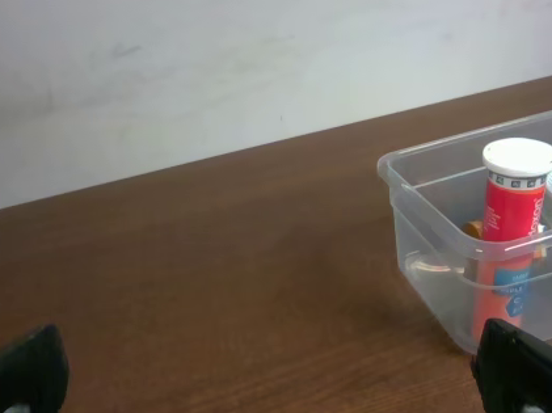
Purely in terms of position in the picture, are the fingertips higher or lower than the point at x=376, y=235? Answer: The fingertips are lower in the picture.
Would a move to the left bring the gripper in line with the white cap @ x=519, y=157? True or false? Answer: false
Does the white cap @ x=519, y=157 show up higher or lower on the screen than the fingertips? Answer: In the image, the white cap @ x=519, y=157 appears higher than the fingertips.
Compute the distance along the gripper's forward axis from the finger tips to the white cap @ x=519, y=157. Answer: About 12.8 centimetres, forward only.
